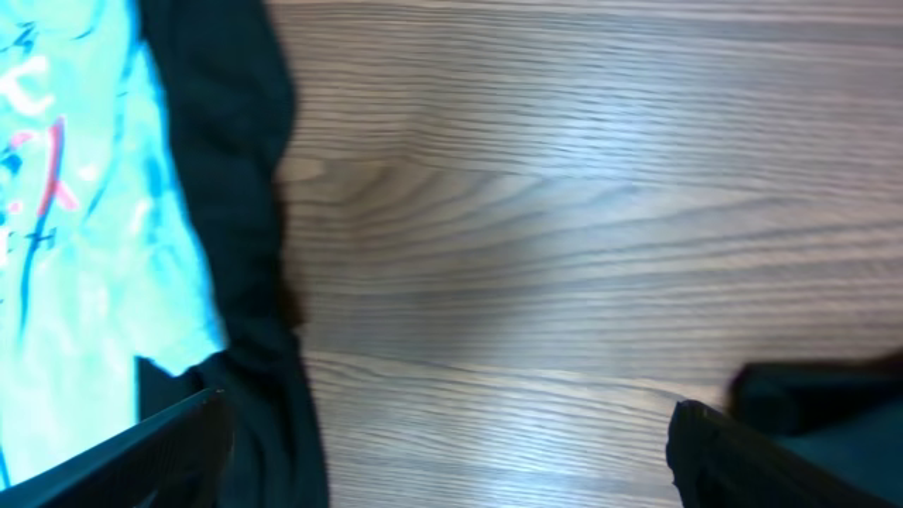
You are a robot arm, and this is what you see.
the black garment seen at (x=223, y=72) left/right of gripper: Left
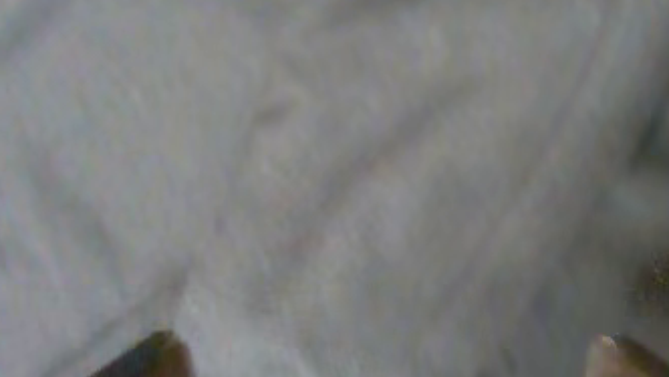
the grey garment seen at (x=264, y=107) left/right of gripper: Left
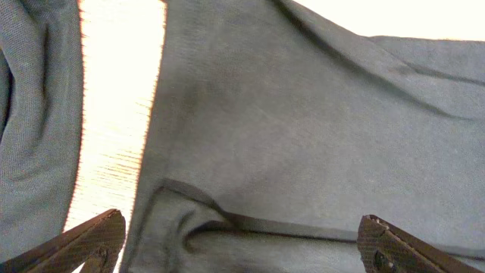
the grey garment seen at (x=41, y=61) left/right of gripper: Left
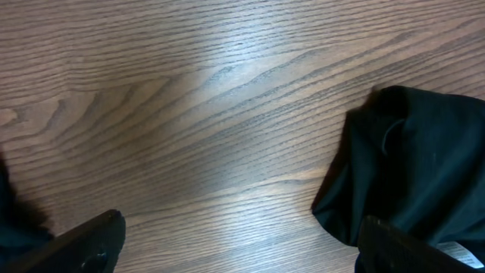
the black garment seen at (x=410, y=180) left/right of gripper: Right
